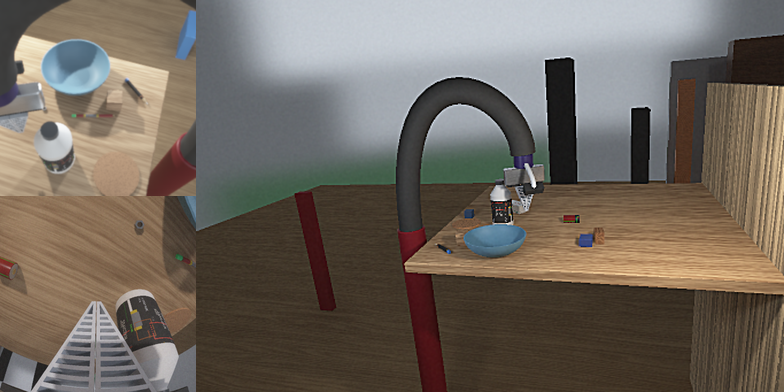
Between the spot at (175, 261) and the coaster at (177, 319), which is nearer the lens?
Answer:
spot at (175, 261)
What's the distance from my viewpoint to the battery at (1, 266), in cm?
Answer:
11.7
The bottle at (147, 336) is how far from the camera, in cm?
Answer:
11.0
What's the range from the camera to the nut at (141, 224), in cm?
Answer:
10.9
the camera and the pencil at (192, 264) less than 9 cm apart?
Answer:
no
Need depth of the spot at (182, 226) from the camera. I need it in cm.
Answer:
10.5
